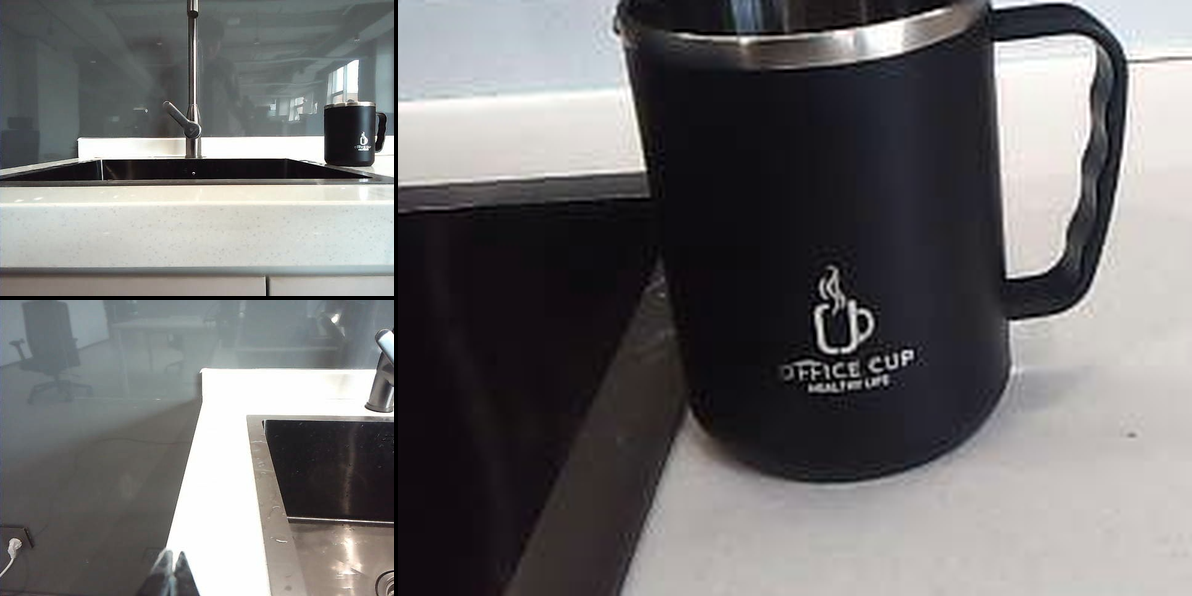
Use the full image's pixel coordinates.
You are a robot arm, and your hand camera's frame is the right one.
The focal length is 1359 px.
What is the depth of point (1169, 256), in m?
0.42
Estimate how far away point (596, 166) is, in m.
0.53
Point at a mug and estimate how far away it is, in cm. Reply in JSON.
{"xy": [815, 211], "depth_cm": 28.9}
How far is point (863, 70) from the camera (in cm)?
27.8
